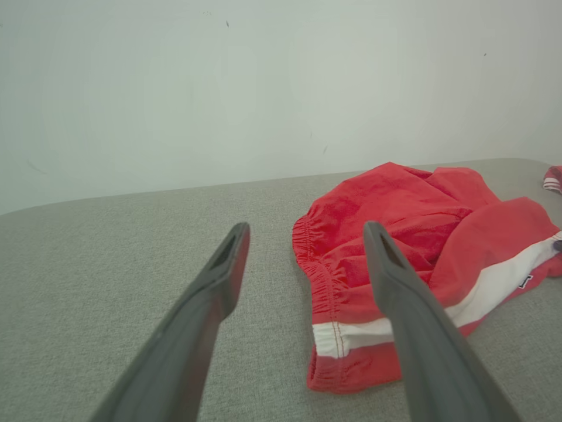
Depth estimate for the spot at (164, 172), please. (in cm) Close to 63.3 cm.
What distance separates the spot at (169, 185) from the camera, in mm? The camera is 646 mm from the spot at (169, 185).
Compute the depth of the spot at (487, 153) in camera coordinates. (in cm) Approximately 72.7 cm.
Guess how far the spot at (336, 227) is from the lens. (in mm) The camera is 283 mm from the spot at (336, 227).
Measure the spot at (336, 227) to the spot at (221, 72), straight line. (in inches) I get 17.1 in.
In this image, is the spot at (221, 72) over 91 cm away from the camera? No
